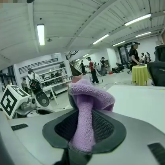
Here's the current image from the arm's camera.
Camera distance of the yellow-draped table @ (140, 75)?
Close to 127 cm.

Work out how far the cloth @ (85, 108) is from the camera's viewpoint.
Close to 10 cm.

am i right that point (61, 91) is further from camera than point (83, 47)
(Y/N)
N

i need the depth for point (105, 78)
Roughly 384 cm.

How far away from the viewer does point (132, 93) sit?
39 cm.

